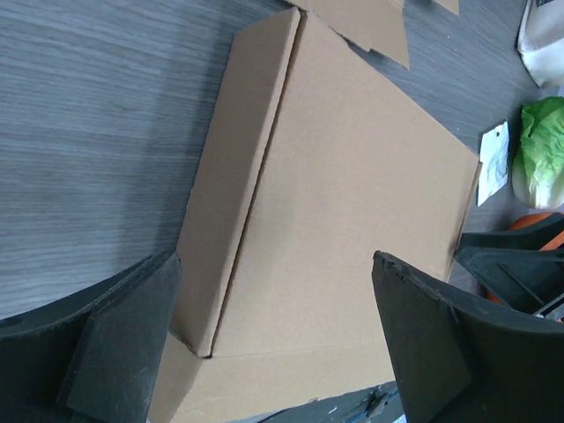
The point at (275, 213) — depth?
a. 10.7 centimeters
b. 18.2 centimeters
b
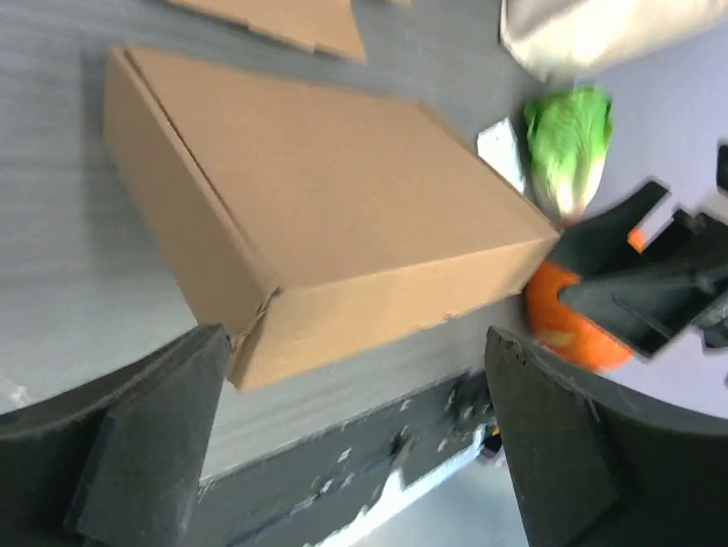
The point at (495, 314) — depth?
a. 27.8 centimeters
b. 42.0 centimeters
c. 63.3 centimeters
c
